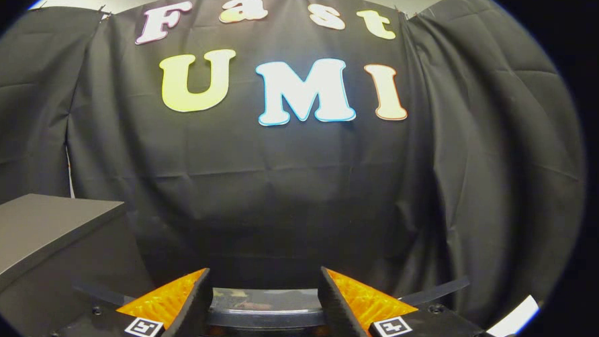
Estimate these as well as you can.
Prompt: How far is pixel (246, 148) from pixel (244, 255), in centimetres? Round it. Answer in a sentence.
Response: A straight line from pixel (246, 148) to pixel (244, 255) would be 50cm long.

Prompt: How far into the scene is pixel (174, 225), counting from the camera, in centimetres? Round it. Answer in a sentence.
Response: In camera coordinates, pixel (174, 225) has a depth of 79cm.

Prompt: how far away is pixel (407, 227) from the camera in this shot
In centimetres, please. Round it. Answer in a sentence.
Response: From the viewpoint of this photo, pixel (407, 227) is 88cm away.

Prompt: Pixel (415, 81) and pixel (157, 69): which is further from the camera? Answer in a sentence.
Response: Checking pixel (415, 81) against pixel (157, 69), the farther from the camera turns out to be pixel (415, 81).

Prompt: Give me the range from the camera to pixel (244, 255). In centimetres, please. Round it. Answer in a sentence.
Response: The distance from the camera to pixel (244, 255) is 83cm.

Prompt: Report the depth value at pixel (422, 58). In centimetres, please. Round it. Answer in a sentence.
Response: From where the picture was taken, pixel (422, 58) is about 82cm away.

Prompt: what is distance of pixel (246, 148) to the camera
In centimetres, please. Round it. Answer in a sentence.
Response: Measured from the camera, pixel (246, 148) is 81cm away.

